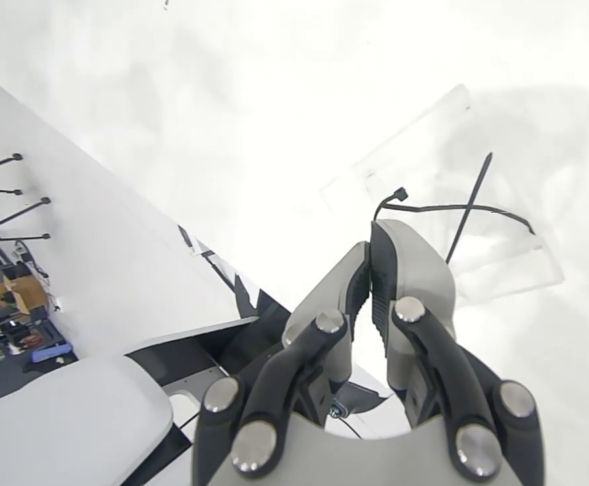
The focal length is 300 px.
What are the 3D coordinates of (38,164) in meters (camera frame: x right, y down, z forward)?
(-2.040, -0.658, 3.083)

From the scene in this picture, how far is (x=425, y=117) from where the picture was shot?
6.11 inches

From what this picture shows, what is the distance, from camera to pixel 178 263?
6.819ft

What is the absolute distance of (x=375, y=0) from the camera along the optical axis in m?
0.155

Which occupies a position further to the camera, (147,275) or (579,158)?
(147,275)

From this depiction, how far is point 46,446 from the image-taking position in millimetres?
389

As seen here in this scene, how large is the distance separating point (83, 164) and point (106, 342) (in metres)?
2.033

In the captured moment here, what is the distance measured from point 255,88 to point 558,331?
267mm

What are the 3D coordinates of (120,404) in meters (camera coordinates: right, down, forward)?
(-0.200, 0.196, 0.426)

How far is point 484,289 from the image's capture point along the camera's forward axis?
162mm

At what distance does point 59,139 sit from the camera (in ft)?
8.500

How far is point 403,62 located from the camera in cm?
15.4

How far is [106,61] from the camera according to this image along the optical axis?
0.366 m

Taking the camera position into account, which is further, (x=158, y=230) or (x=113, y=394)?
(x=158, y=230)

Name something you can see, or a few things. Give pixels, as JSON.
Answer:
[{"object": "straight zip tie", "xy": [482, 178]}, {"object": "clear sheet", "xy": [515, 272]}, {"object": "curved zip tie", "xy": [508, 215]}]

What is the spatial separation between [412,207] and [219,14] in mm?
204

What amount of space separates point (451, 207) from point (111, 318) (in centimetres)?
373.1

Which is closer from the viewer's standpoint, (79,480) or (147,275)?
(79,480)
